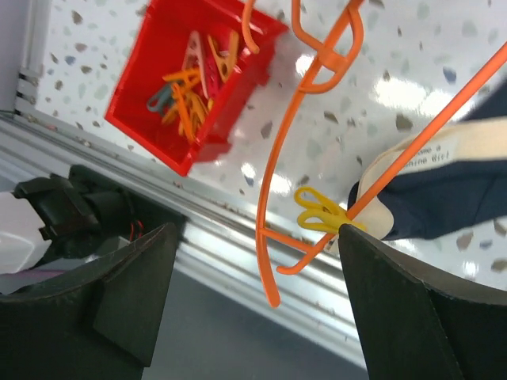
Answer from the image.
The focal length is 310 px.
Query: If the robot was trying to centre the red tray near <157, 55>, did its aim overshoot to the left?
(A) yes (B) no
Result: (B) no
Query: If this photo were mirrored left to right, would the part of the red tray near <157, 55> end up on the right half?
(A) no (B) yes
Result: (B) yes
